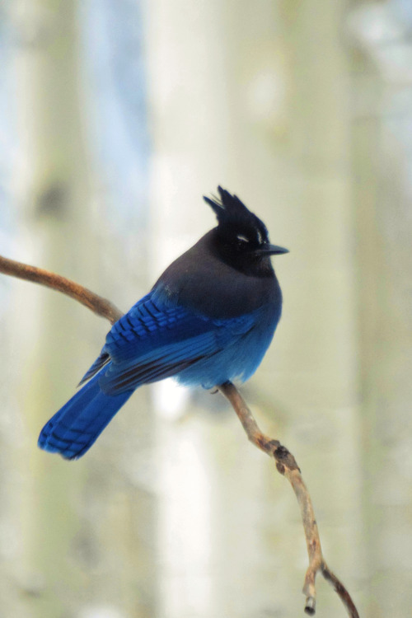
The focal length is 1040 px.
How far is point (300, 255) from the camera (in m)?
1.10
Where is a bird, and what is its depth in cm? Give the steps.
Location: (184, 327)
Edge pixels: (48, 451), (268, 243)
Apparent span = sqrt((268 - 48)**2 + (451 - 243)**2) = 303 px
Real span ~ 26.0 cm
Distance = focal length * real span / apparent span = 1040 * 26.0 / 303 = 89.2 cm
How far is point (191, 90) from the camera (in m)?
1.11
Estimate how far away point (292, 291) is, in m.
1.10
